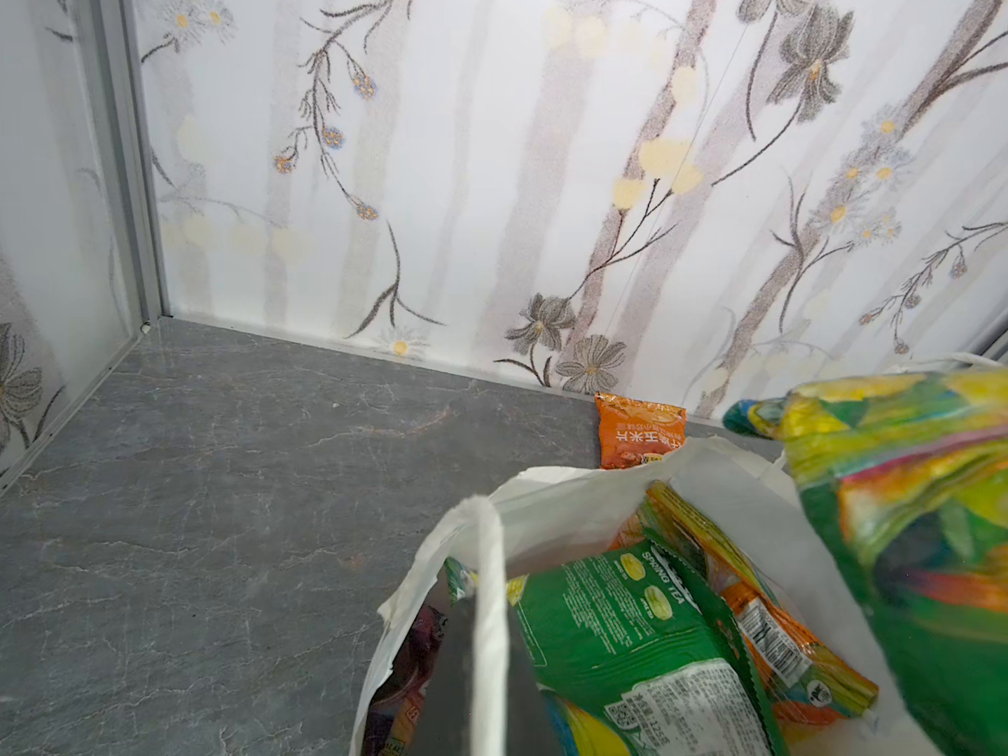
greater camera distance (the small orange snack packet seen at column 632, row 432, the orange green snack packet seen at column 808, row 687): small orange snack packet
